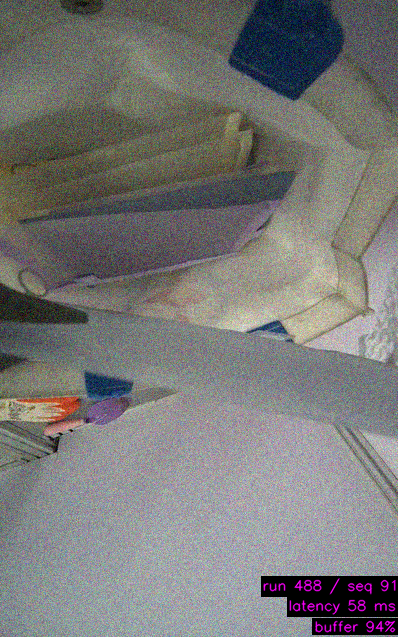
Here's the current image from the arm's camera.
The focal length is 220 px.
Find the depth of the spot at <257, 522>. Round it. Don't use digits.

Forty-five centimetres

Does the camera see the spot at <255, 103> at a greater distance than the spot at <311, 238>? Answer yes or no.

No

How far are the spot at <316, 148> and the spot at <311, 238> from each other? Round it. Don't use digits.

Six centimetres

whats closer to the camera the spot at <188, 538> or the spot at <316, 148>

The spot at <316, 148>

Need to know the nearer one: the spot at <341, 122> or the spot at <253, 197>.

The spot at <341, 122>

